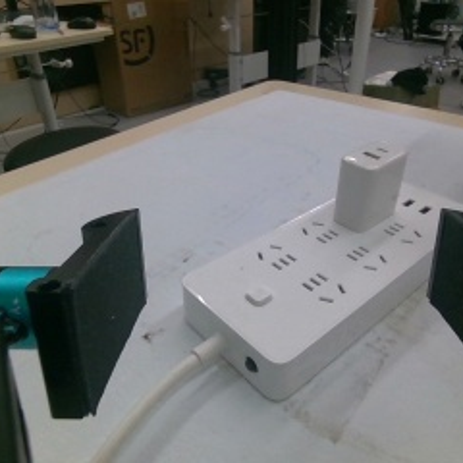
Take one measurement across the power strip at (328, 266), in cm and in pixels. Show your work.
Actual size ≈ 8.8 cm
Edges: (291, 222), (375, 321)
Size in pixels = √((375 - 291)² + (321 - 222)²) = 130 px
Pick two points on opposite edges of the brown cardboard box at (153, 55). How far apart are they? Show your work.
Actual size ≈ 57.4 cm
Edges: (97, 59), (188, 53)
Size in pixels = √((188 - 97)² + (59 - 53)²) = 91 px
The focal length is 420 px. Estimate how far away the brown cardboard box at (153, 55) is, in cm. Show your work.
Depth = focal length · actual size / size in pixels = 420 · 57.4 / 91 = 264.9 cm
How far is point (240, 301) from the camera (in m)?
0.232
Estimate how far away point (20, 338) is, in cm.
7.7
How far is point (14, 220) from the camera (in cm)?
35.7
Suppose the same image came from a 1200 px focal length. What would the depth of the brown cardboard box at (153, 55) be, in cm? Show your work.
Depth = focal length · actual size / size in pixels = 1200 · 57.4 / 91 = 756.9 cm
